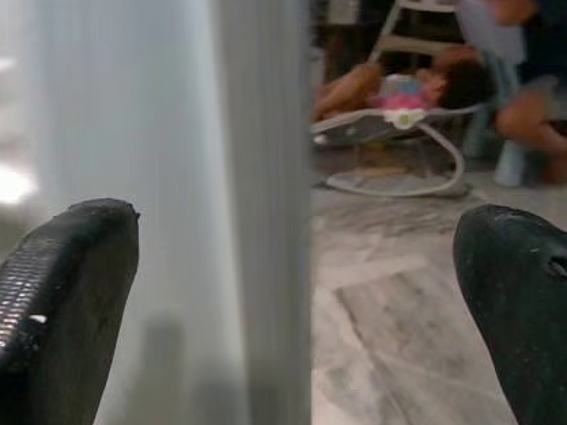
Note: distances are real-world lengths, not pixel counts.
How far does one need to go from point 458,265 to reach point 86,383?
0.071 meters

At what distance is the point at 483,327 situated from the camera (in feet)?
0.322

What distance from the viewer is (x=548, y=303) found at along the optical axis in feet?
0.244

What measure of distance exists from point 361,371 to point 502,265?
1.158 metres

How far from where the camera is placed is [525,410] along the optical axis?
0.265 feet

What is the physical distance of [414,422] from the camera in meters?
1.082

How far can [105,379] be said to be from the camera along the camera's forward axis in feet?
0.280

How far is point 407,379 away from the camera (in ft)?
3.858

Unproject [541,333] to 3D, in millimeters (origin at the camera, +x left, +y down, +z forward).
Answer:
(-34, 16, 75)

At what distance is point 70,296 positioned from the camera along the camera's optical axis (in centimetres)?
6.8

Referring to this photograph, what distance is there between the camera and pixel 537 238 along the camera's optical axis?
0.081 m

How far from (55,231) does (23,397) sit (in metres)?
0.024

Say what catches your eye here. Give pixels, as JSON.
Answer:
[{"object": "person", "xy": [528, 31]}]

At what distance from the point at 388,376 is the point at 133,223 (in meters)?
1.165

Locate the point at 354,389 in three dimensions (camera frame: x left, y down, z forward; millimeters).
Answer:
(-144, 361, 1151)
